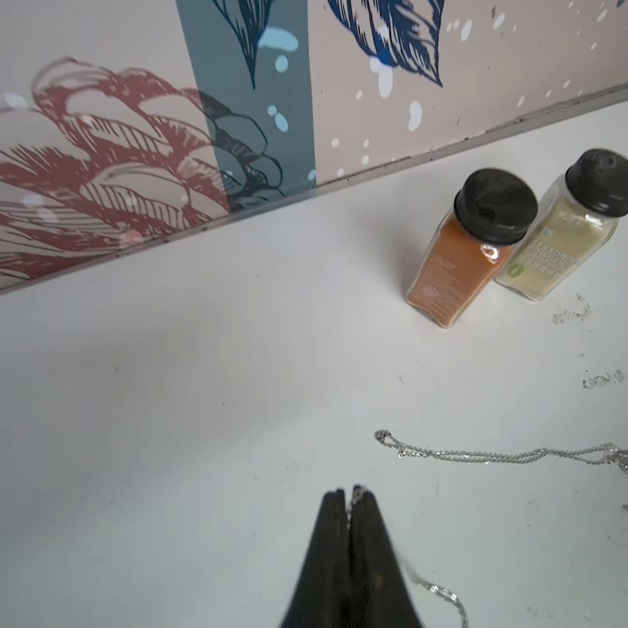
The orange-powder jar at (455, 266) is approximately 4 cm in width.
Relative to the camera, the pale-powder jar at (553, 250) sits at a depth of 25 cm.
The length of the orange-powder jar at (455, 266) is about 10 cm.
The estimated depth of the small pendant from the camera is 24 cm.
